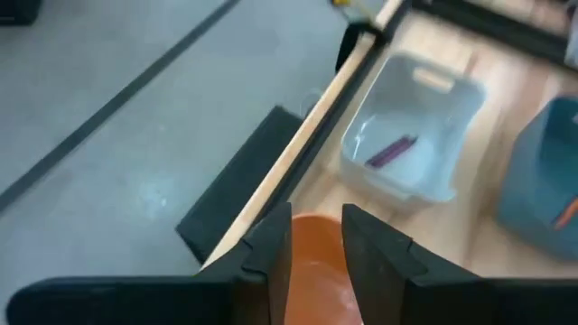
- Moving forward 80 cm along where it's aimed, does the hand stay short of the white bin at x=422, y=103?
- no
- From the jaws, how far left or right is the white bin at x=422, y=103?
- It's 19.1 cm right.
